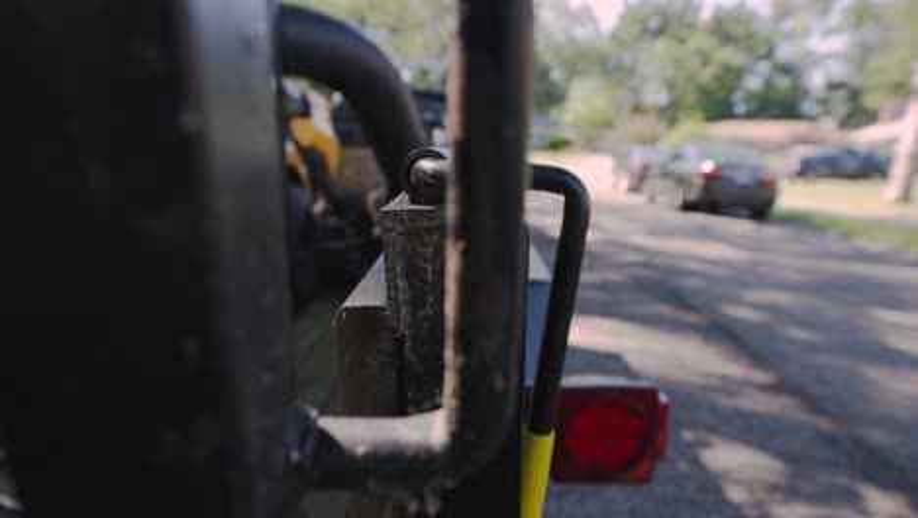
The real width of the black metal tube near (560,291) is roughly 2 centimetres.
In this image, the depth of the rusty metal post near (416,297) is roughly 47 centimetres.
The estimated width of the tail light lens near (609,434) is 13 centimetres.
